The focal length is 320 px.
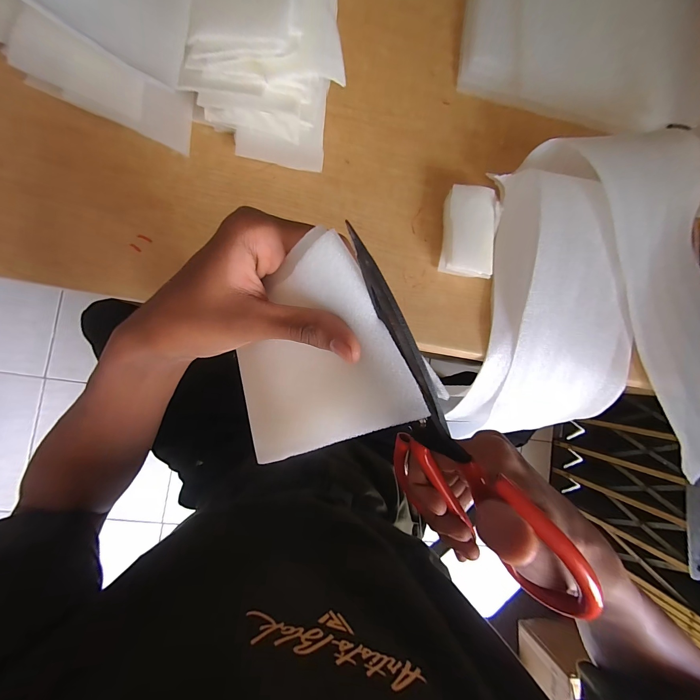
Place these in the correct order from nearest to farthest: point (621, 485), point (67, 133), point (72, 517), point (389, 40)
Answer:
point (72, 517) → point (67, 133) → point (389, 40) → point (621, 485)

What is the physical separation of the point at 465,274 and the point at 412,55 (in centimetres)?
25.7

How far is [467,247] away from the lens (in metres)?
0.343

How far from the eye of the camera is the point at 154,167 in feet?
1.065

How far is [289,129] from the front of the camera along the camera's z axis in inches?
12.47

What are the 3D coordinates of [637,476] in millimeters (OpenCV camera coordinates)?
(841, 372, 927)

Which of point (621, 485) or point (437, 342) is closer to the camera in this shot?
point (437, 342)

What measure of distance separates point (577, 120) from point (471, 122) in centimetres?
13.4

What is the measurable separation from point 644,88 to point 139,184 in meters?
0.586

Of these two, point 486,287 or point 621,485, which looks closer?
point 486,287

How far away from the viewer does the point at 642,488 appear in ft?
2.948

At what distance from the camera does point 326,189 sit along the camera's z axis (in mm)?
343

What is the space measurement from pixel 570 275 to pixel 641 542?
100.7 cm

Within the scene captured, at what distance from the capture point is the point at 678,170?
32.9 cm

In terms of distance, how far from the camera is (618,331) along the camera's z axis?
371 mm

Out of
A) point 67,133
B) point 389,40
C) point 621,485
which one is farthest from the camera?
point 621,485

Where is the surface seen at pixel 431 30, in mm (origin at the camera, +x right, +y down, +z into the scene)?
(94, -366, 369)

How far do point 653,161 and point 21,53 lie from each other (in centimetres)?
56.4

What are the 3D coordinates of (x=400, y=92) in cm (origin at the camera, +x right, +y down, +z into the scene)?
(5.7, -28.9, 36.0)

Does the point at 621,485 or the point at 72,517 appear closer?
the point at 72,517

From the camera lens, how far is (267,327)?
0.159m

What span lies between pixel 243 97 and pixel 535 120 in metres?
0.337

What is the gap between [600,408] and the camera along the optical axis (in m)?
0.415
